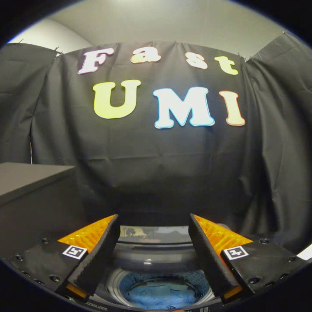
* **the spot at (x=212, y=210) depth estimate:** 81.1 centimetres.
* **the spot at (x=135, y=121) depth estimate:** 82.3 centimetres.
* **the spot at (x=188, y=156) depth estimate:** 79.2 centimetres.
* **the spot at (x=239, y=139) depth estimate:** 81.1 centimetres.
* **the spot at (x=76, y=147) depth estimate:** 80.7 centimetres.
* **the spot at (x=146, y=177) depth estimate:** 79.7 centimetres.
